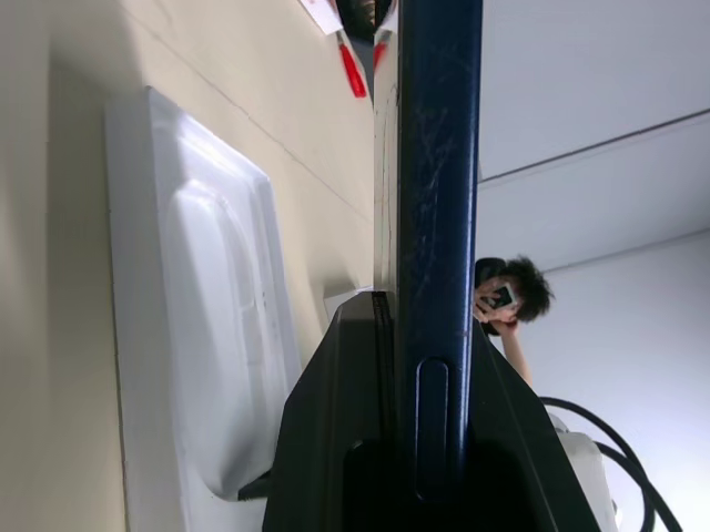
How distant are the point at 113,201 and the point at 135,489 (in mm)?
101

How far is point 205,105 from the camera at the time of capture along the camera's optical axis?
24.9cm

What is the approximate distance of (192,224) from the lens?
0.201 m

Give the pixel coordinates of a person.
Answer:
(504, 293)

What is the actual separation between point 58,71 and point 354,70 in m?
0.572

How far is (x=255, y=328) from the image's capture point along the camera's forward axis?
231mm

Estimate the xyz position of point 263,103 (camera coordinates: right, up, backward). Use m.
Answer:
(-0.071, 0.127, -0.332)

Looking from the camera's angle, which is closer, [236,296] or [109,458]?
[109,458]

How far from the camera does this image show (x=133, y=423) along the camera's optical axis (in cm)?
14.1

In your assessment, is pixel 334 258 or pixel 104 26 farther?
pixel 334 258

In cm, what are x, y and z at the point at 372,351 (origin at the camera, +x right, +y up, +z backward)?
(0.3, -1.3, -7.0)

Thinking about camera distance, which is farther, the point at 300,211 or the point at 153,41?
the point at 300,211

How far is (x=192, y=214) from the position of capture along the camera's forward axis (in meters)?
0.203

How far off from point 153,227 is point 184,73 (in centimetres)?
12.0

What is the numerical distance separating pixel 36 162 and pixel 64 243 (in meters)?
0.027

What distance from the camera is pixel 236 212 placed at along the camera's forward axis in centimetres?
24.2

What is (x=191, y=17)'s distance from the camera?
0.262m

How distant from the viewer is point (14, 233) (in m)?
0.124
